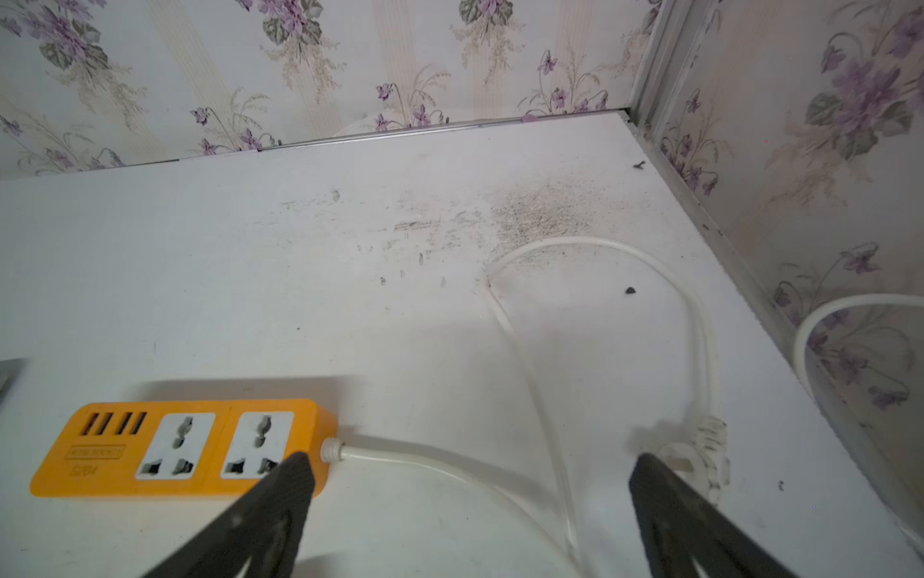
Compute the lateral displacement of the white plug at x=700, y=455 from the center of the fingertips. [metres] right: 0.136 m
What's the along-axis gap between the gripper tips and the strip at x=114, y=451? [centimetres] 6.7 cm
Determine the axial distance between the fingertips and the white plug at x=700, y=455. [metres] 0.065 m
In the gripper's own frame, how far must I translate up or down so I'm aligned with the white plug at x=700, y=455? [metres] down: 0.076 m
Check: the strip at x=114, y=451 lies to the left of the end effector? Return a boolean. true
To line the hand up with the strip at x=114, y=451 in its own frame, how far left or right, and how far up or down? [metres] left: 0.209 m, down: 0.079 m
